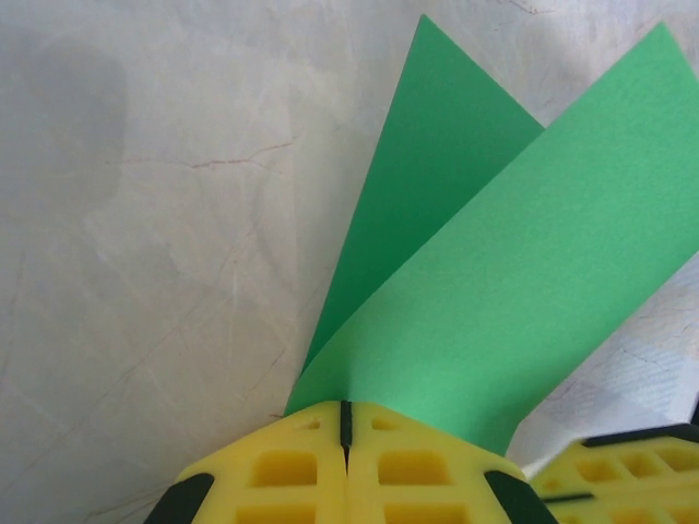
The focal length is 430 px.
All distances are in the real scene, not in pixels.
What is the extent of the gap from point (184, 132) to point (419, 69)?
0.049 m

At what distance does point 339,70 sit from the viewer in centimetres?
7.4

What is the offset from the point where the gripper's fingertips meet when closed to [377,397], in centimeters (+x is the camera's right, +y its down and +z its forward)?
(0.7, -0.5, 0.4)

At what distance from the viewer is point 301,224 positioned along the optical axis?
0.253 feet

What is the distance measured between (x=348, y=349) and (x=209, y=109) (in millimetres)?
53

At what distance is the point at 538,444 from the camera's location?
0.535 ft

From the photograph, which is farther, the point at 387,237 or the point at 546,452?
the point at 546,452

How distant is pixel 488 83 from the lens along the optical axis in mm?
98

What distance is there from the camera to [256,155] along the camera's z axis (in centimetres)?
6.9

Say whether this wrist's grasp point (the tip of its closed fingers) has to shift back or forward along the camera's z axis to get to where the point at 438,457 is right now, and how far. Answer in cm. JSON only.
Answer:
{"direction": "back", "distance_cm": 2.4}

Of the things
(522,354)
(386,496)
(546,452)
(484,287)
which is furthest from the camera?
(546,452)

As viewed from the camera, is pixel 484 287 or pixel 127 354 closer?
pixel 127 354

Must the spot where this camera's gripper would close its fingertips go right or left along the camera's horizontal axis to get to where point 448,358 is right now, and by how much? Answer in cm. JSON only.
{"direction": "right", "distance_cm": 2.5}

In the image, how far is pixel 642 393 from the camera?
0.231 meters

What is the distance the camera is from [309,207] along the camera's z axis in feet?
0.253

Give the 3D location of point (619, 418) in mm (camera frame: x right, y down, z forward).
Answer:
(141, 79, 216)

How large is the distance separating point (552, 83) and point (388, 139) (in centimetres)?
5.9

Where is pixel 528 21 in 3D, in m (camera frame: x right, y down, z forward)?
(0.044, -0.058, 0.101)

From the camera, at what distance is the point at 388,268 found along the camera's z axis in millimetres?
91

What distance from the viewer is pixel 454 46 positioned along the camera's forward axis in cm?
8.9

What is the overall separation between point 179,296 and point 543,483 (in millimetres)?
117

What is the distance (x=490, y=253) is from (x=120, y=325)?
0.255 feet

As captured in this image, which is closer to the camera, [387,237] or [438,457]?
[438,457]

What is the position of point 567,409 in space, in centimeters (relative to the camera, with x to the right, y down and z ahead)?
(9.1, 5.9, 17.2)

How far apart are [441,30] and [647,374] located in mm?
227

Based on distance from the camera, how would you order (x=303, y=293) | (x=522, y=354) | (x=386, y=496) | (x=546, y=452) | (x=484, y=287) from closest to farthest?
1. (x=386, y=496)
2. (x=303, y=293)
3. (x=484, y=287)
4. (x=522, y=354)
5. (x=546, y=452)

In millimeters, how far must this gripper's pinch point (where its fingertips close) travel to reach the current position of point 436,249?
43
